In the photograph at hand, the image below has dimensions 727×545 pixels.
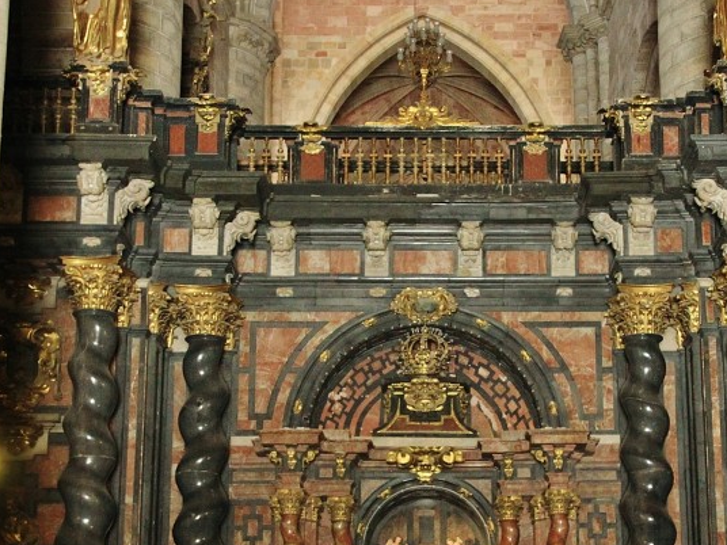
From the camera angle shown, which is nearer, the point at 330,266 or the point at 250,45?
the point at 330,266

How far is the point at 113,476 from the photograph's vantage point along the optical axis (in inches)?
739

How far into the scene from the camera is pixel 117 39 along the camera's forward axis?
1939cm

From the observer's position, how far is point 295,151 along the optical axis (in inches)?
803

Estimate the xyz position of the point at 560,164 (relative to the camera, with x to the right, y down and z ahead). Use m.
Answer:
(2.64, -1.44, 20.45)

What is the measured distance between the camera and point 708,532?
18.3 meters

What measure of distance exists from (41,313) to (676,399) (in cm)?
808

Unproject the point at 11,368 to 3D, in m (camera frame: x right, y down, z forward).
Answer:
(-4.34, 1.19, 19.17)

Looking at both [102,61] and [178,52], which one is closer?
[102,61]

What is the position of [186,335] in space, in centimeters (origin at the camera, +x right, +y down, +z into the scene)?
(-225, 81, 1965)

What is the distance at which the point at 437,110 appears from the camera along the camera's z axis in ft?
71.1

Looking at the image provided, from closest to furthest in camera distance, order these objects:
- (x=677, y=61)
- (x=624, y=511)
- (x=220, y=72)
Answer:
(x=624, y=511), (x=677, y=61), (x=220, y=72)

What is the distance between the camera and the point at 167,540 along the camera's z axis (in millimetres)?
19047

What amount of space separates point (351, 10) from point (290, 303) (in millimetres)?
18761

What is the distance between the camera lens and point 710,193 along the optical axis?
18.7m

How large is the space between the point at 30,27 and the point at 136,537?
7342 mm

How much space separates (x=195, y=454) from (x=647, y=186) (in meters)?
6.58

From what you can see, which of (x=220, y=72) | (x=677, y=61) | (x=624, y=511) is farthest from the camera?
(x=220, y=72)

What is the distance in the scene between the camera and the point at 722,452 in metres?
18.5

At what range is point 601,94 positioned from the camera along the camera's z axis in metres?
32.7

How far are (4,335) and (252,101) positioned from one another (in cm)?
1498

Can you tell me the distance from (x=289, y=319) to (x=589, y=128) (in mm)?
4693

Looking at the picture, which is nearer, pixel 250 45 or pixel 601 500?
pixel 601 500
